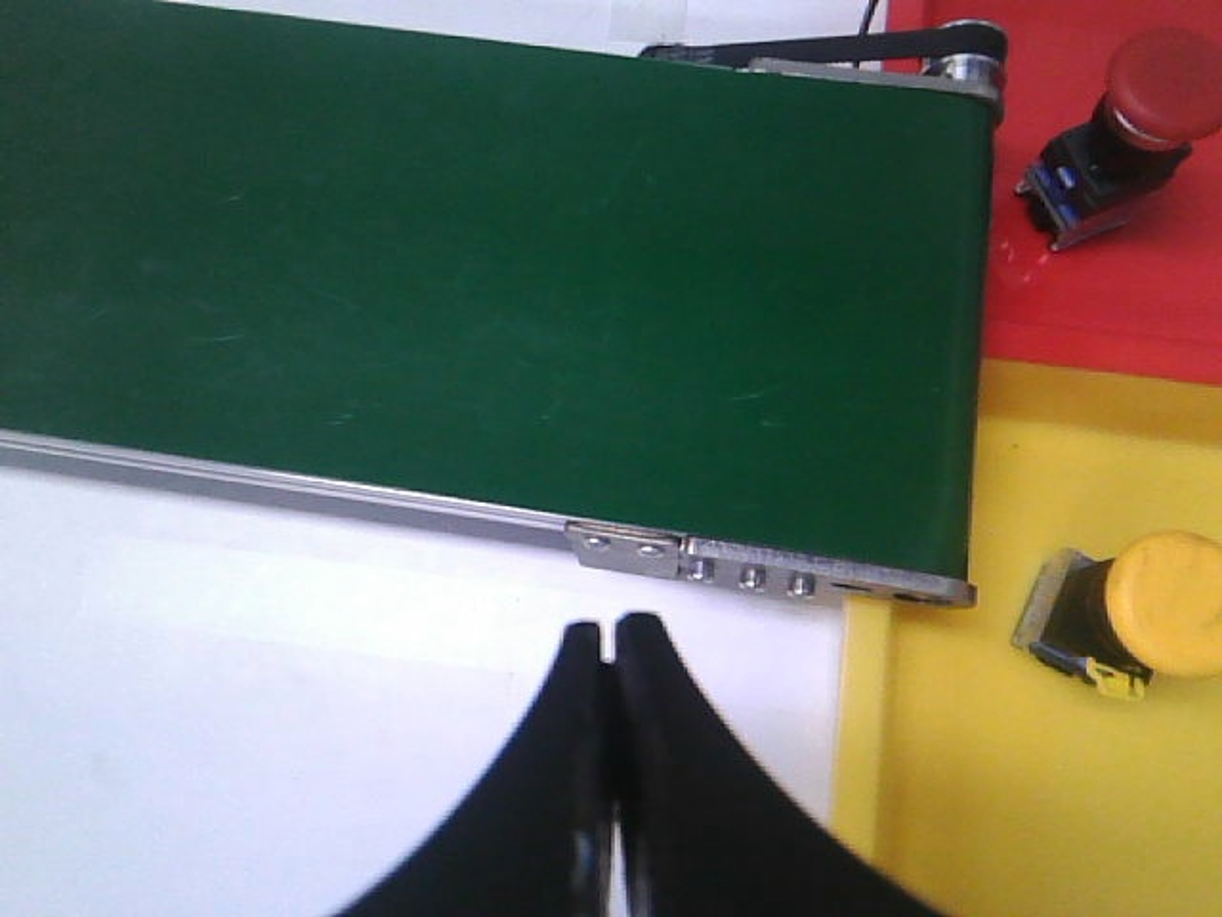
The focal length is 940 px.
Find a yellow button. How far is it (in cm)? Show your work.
Position in the image: (1165, 581)
Endpoints: (1163, 533), (1163, 671)
Size in the image = 671 - 533 = 138 px
Real size ≈ 3.6 cm
Depth = focal length × real size / size in the image = 940 × 3.6 / 138 = 24.5 cm
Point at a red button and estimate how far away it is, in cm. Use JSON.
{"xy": [1165, 75], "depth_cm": 28.4}
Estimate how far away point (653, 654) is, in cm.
10.1
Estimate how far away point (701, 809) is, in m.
0.073
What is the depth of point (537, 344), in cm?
27.6
